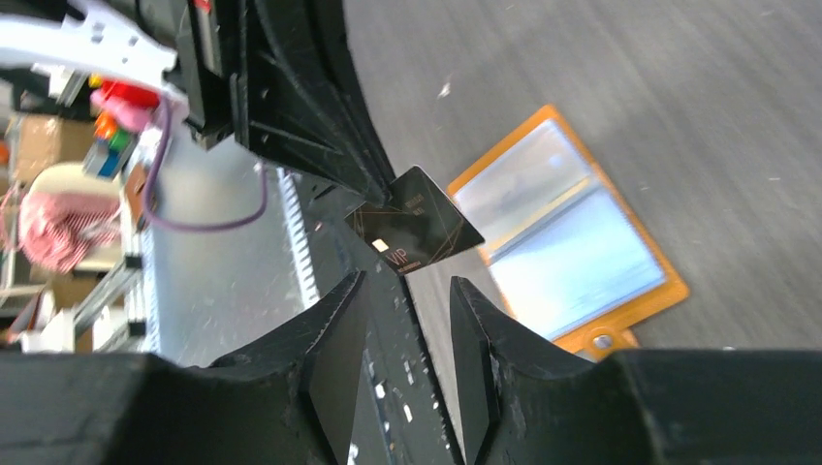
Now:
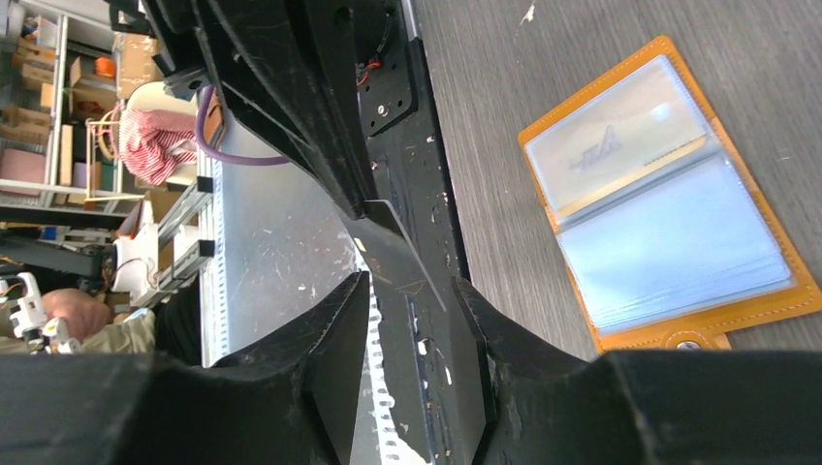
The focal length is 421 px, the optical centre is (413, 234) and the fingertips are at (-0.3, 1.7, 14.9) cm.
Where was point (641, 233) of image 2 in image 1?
[554, 256]
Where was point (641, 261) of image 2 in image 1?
[557, 278]
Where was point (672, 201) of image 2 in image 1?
[573, 228]
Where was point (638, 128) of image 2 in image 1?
[540, 174]
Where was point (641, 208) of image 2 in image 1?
[551, 237]
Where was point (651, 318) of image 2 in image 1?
[575, 323]
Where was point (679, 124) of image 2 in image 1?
[569, 169]
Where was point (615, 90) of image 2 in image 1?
[518, 147]
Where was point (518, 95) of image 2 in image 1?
[443, 155]
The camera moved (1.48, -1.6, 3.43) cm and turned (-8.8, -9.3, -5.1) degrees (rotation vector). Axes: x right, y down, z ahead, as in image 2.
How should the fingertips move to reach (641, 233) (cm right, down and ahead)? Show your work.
Same point in image 1: (554, 256)
Lens distortion: small
With the camera's turn undone = (554, 256) rotated by (8.8, 9.3, 5.1) degrees = (636, 207)
Parallax in y = 207 - 233 = -26 px
Pixels from centre = 207 - 234 = -27 px
Depth = (focal length * move down - pixels from centre * move ahead) / parallax = (421 * (-1.6) - (-27) * 3.43) / (-26) = (-673.6 - (-92.61)) / (-26) = -580.99 / (-26) = 22.3 cm
Right of the camera = (x - centre x) * depth / focal length = (641 - 413) * 22.3 / 421 = 12.1 cm
Down from the camera = (y - centre y) * depth / focal length = (233 - 234) * 22.3 / 421 = -0.1 cm
Offset = (right, down, depth) - fingertips = (12.1, -0.1, 22.3) - (-0.3, 1.7, 14.9) = (12.4, -1.8, 7.4) cm
Is that point where the fingertips would close? no
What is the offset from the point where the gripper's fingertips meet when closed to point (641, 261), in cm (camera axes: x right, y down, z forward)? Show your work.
Same point in image 1: (557, 278)
Lens distortion: small
With the camera's turn undone = (557, 278) rotated by (8.8, 9.3, 5.1) degrees = (635, 231)
Parallax in y = 231 - 261 = -30 px
Pixels from centre = 231 - 234 = -3 px
Depth = (focal length * move down - pixels from centre * move ahead) / parallax = (421 * (-1.6) - (-3) * 3.43) / (-30) = (-673.6 - (-10.29)) / (-30) = -663.31 / (-30) = 22.1 cm
Right of the camera = (x - centre x) * depth / focal length = (641 - 413) * 22.1 / 421 = 12.0 cm
Down from the camera = (y - centre y) * depth / focal length = (261 - 234) * 22.1 / 421 = 1.4 cm
Offset = (right, down, depth) - fingertips = (12.0, 1.4, 22.1) - (-0.3, 1.7, 14.9) = (12.3, -0.3, 7.2) cm
Is that point where the fingertips would close? no
